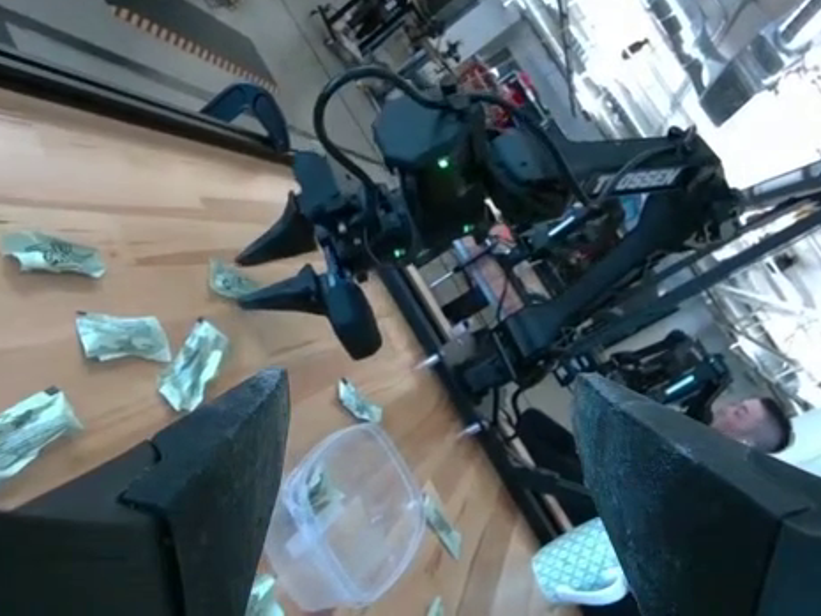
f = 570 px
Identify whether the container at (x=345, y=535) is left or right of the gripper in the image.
left
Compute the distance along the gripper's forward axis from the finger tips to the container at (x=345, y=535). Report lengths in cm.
21.9 cm
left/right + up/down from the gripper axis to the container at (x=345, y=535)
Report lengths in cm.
left 4.0 cm, down 23.0 cm
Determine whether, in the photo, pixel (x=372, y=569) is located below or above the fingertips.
below
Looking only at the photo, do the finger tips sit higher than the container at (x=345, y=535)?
yes
